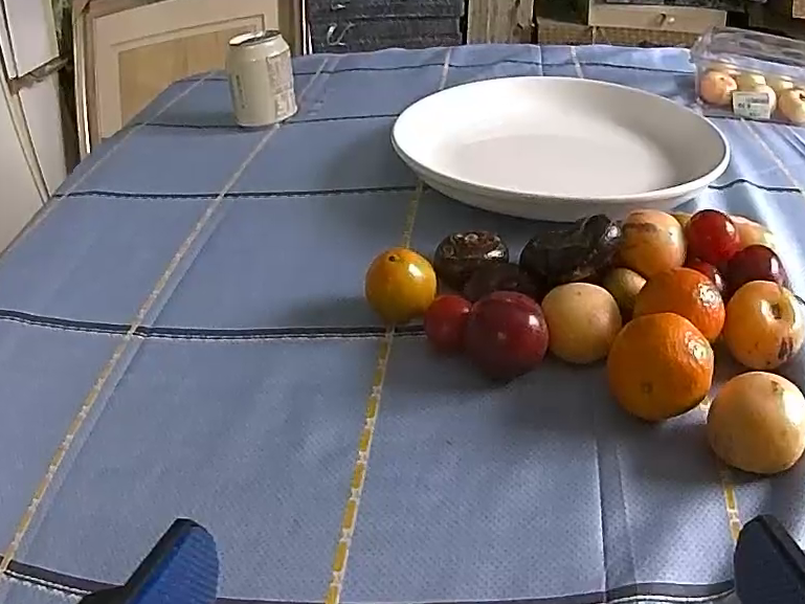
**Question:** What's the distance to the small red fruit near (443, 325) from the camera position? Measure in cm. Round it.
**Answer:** about 32 cm

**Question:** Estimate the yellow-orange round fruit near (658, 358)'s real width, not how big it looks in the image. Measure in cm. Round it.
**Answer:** about 5 cm

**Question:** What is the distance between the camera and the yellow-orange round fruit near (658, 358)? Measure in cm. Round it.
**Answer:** about 27 cm

